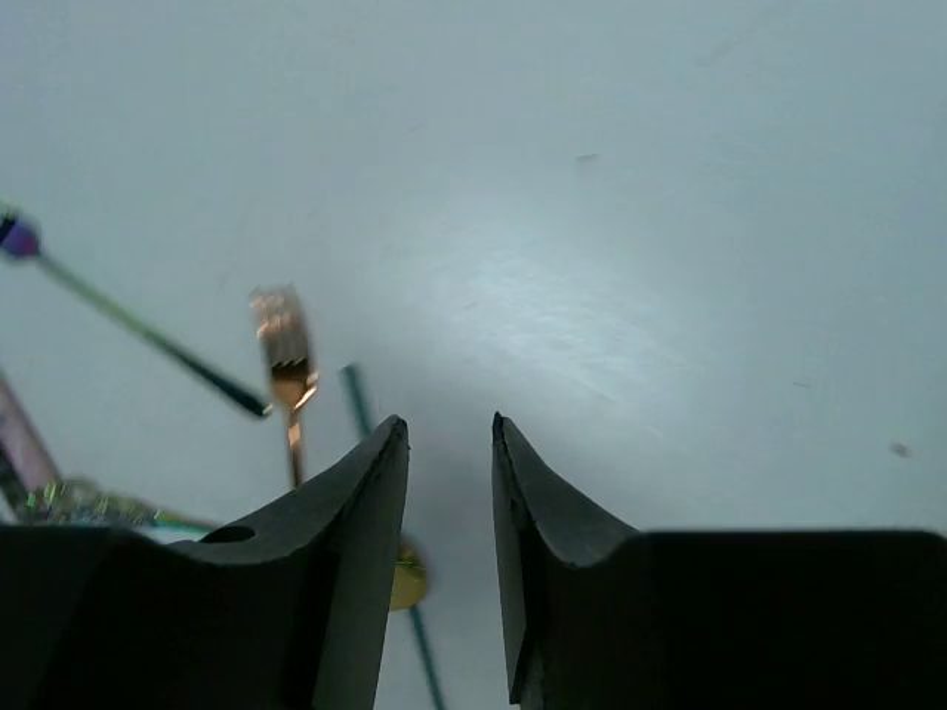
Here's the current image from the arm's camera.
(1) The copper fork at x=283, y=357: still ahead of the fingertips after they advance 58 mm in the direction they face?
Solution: yes
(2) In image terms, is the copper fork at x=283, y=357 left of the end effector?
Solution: yes
